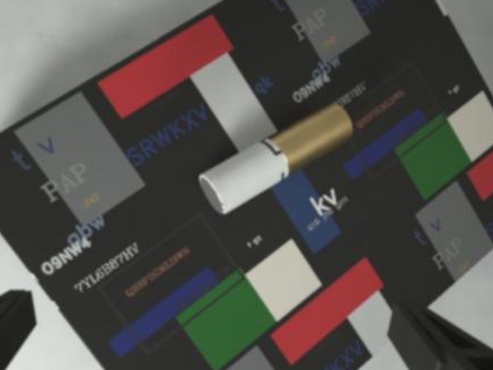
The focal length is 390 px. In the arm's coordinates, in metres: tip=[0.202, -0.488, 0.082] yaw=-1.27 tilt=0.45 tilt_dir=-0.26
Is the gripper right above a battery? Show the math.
Battery: pixel (275, 157)
Going straight down, the gripper lands at: (179, 282)
Gap right in the image ≈ 0.034 m
Gap up in the image ≈ 0.051 m
Image right, in the arm's axes = (cos(yaw), sin(yaw)) = (cos(-1.27), sin(-1.27)) = (0.296, -0.955)
Image up, in the arm's axes = (-sin(yaw), cos(yaw)) = (0.955, 0.296)
Move = gap right · image right + gap up · image up = 0.034 · (0.296, -0.955) + 0.051 · (0.955, 0.296) = (0.059, -0.017) m
Target = tip + move = (0.202, -0.488) + (0.059, -0.017) = (0.261, -0.505) m
Distance to move = √(0.059² + (-0.017)²) = 0.061 m
Lined up (within 0.02 m)? 0.061 ≥ 0.02, so no
